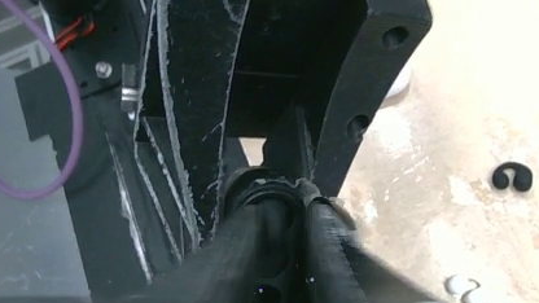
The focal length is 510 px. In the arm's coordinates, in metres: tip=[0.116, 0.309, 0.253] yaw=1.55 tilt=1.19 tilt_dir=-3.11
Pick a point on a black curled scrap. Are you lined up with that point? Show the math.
Black curled scrap: at (524, 178)
Spot straight below the gripper: (282, 216)
Error right in the picture ~ 0.143 m
Error up in the picture ~ 0.066 m
Picture right, in the arm's axes = (cos(yaw), sin(yaw)) = (cos(1.55), sin(1.55)) = (0.021, 1.000)
Picture up, in the arm's axes = (-sin(yaw), cos(yaw)) = (-1.000, 0.021)
Move = error right * picture right + error up * picture up = 0.143 * (0.021, 1.000) + 0.066 * (-1.000, 0.021) = (-0.063, 0.144) m
Target = tip + move = (0.116, 0.309) + (-0.063, 0.144) = (0.053, 0.453) m
Distance to move = sqrt((-0.063)**2 + 0.144**2) = 0.157 m
Lined up (within 0.02 m)? 0.157 >= 0.02, so no
